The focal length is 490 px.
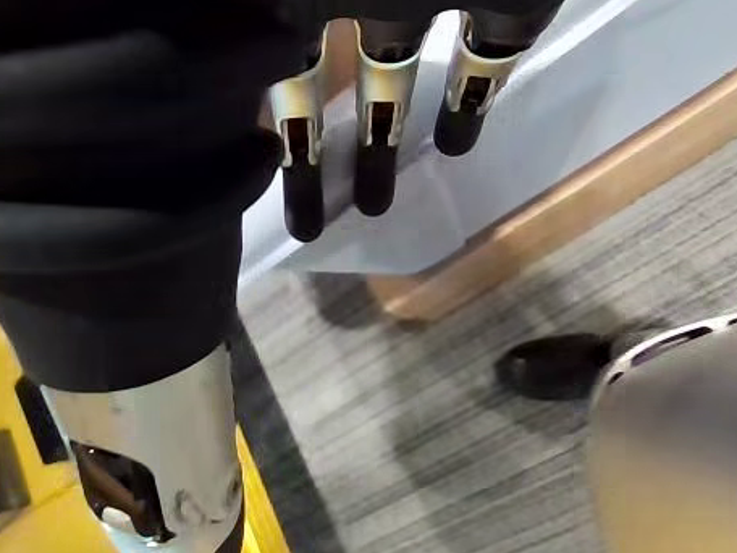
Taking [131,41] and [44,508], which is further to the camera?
[44,508]

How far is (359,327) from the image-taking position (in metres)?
0.674

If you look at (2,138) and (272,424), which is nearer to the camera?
(2,138)

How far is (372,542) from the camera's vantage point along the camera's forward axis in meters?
0.631

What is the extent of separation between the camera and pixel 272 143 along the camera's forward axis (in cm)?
7.4

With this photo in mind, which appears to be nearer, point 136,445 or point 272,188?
point 136,445

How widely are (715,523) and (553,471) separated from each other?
1.679ft

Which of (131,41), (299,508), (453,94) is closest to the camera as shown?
(131,41)

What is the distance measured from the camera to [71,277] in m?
0.062

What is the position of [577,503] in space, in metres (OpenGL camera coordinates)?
(0.221, -0.244, -0.567)

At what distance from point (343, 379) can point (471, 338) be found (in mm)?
177

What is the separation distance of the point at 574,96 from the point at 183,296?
0.268 m

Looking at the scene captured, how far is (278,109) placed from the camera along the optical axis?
0.124m

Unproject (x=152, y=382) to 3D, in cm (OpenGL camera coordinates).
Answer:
(-3.5, -1.7, -7.7)

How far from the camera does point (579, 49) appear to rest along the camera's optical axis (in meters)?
0.238

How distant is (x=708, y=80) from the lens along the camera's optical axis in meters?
0.371

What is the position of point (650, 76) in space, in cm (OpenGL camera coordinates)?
(16.2, 11.7, -31.1)

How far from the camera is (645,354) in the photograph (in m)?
0.177

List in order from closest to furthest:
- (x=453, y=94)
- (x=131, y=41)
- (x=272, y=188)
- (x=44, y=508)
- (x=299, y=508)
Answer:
1. (x=131, y=41)
2. (x=453, y=94)
3. (x=272, y=188)
4. (x=44, y=508)
5. (x=299, y=508)

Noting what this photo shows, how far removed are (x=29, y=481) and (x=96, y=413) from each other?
63.1 cm

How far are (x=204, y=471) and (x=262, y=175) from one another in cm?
6.0

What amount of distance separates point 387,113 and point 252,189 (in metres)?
0.076

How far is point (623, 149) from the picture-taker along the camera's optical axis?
432 millimetres
